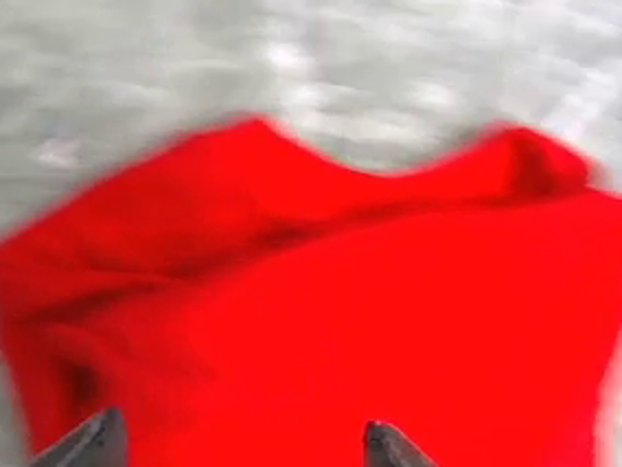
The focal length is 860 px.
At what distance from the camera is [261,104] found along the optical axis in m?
0.291

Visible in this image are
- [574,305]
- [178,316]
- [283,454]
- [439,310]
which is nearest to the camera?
[178,316]

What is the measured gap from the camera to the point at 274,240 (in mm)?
284

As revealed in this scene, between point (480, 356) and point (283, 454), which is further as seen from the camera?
point (480, 356)

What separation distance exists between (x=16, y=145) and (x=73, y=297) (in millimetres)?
45

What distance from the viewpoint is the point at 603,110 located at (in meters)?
0.424

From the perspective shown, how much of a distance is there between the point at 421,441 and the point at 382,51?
0.148 metres

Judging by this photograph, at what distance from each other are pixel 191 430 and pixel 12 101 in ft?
0.351

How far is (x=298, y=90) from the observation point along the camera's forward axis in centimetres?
30.0

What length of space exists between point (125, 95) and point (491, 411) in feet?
0.657

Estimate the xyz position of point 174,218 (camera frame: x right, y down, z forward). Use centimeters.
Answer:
(-4.1, -0.4, 26.0)

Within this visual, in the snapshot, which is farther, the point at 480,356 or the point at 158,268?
the point at 480,356

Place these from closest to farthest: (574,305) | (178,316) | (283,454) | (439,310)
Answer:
1. (178,316)
2. (283,454)
3. (439,310)
4. (574,305)

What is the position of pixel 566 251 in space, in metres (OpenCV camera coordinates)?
(0.107, 0.008, 0.366)

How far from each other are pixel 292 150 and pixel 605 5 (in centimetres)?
20.2

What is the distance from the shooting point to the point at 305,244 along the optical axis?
0.286 m

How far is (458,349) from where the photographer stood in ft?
1.113

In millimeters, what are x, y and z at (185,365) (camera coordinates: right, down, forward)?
(-37, 39, 249)

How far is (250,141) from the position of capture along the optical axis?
27.8 centimetres

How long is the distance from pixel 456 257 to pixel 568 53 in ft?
0.414

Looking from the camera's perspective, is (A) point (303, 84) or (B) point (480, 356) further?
(B) point (480, 356)

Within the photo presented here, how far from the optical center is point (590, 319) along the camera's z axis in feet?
1.265

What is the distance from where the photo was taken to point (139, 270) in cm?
25.1
